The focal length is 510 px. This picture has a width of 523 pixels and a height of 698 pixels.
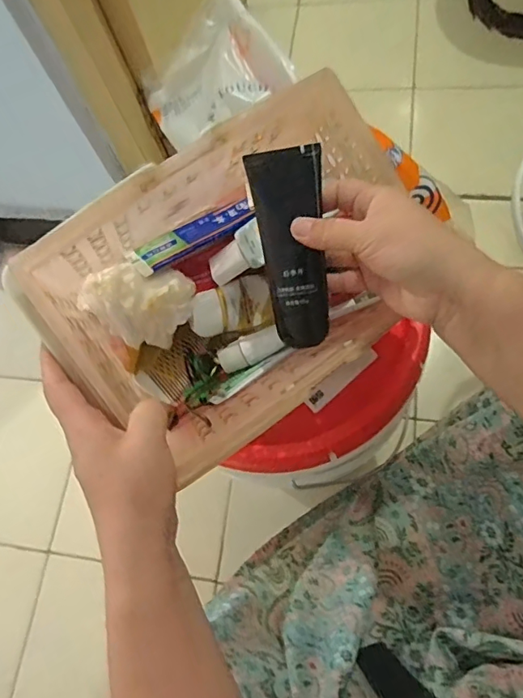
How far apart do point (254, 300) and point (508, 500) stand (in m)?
0.269

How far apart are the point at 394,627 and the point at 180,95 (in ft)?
2.587

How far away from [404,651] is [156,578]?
308 mm

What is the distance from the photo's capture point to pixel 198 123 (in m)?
0.808

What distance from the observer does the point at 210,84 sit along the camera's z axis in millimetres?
784

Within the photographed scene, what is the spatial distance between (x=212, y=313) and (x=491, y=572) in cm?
33.2

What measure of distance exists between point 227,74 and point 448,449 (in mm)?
637

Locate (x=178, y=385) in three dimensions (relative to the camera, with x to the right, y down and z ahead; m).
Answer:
(-0.072, 0.031, 0.439)

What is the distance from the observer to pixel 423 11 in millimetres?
1311

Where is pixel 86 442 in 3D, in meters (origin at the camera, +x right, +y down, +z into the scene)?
(-0.105, 0.056, 0.305)

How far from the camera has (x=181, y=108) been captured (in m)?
0.809

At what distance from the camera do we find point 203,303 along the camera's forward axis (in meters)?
0.417

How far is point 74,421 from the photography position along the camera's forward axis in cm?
31.4

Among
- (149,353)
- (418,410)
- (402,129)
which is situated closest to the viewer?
(149,353)

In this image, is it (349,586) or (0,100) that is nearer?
(349,586)

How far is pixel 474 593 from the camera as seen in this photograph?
455 millimetres

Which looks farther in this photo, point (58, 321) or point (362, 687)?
point (362, 687)

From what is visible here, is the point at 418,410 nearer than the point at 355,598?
No

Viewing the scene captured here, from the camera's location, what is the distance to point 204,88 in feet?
2.592

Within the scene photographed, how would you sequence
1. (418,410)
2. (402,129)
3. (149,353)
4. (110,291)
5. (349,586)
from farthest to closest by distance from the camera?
1. (402,129)
2. (418,410)
3. (349,586)
4. (149,353)
5. (110,291)

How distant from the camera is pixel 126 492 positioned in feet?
0.940

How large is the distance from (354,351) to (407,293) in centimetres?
5.5

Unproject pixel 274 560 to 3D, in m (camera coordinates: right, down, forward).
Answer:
(0.013, 0.210, 0.504)
